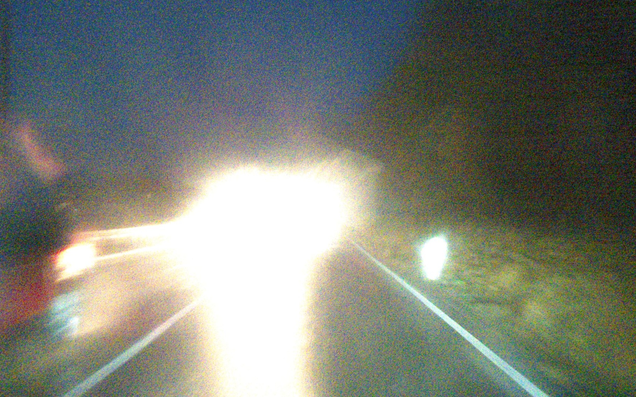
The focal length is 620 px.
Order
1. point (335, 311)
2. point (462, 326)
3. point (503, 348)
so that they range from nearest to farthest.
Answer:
1. point (503, 348)
2. point (462, 326)
3. point (335, 311)

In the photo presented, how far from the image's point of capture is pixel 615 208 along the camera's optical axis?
40.3ft

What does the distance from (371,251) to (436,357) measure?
15.6 meters

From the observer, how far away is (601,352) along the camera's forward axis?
6684mm

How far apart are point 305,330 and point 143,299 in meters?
3.61

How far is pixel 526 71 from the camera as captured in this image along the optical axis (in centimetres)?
2059

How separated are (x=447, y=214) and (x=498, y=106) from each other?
34.6 feet

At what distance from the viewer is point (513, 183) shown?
27.5 metres

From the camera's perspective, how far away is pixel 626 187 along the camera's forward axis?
1549cm

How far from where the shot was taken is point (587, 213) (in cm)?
1320

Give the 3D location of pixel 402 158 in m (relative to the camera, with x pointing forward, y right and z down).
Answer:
(42.17, 5.75, -2.58)

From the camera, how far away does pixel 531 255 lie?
14.3 metres

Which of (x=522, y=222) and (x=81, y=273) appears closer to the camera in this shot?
(x=81, y=273)

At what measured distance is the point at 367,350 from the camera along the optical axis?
6753 mm

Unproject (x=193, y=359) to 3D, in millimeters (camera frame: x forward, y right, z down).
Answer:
(6513, -1294, 1605)

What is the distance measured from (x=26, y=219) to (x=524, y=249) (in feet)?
39.0

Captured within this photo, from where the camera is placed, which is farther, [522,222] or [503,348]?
[522,222]

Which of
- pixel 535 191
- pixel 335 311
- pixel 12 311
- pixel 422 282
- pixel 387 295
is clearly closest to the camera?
pixel 12 311

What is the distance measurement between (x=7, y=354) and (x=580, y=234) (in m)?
10.7

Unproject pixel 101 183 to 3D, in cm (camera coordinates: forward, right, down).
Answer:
(7021, -2412, -163)

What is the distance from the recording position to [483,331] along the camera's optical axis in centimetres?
775

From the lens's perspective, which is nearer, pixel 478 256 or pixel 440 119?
pixel 478 256

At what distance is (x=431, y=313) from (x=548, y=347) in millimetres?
2216
